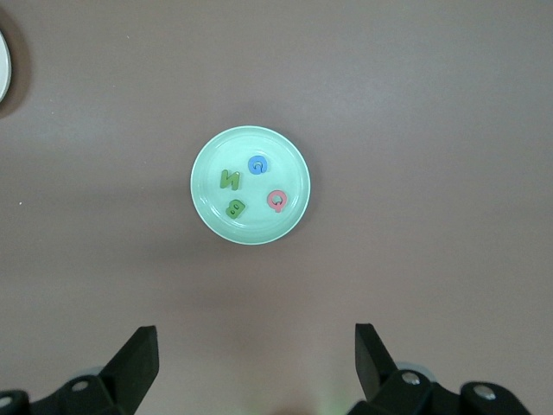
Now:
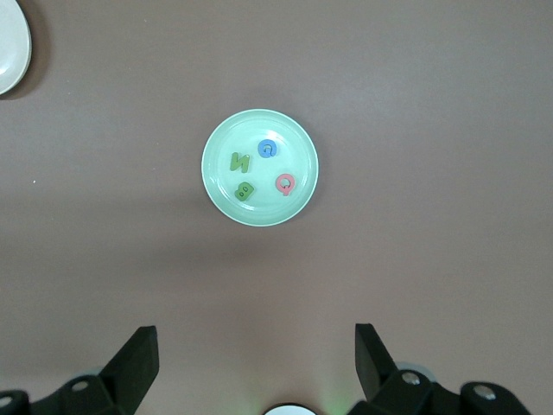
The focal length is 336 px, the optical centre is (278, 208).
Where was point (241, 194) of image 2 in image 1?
[232, 211]
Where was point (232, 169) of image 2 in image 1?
[221, 186]
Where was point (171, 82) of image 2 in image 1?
[157, 99]
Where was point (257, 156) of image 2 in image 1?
[247, 173]
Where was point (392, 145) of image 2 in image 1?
[386, 159]
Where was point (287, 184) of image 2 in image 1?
[279, 201]
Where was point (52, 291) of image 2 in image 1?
[44, 313]
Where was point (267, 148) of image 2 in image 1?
[257, 164]
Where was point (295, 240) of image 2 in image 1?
[288, 257]
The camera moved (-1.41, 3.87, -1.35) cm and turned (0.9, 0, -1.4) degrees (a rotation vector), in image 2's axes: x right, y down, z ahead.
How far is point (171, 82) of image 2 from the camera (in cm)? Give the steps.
Same point in image 1: (157, 99)
Lens distortion: small
Without the rotation = (157, 99) rotated by (-0.9, 0, 1.4) degrees = (160, 102)
Shift in y = 102 - 82 = 20 px
Pixels from centre = 102 - 208 = -106 px
Depth = (focal length * move down - pixels from centre * move ahead) / shift = (336 * 3.87 - (-106) * (-1.35)) / 20 = (1300.32 - 143.1) / 20 = 1157.22 / 20 = 57.9 cm
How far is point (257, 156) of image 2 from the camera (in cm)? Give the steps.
Same point in image 1: (247, 173)
Lens distortion: small
Without the rotation = (247, 173) rotated by (-0.9, 0, 1.4) degrees = (248, 178)
Shift in y = 178 - 156 = 22 px
Pixels from centre = 178 - 208 = -30 px
Depth = (focal length * move down - pixels from centre * move ahead) / shift = (336 * 3.87 - (-30) * (-1.35)) / 22 = (1300.32 - 40.5) / 22 = 1259.82 / 22 = 57.3 cm
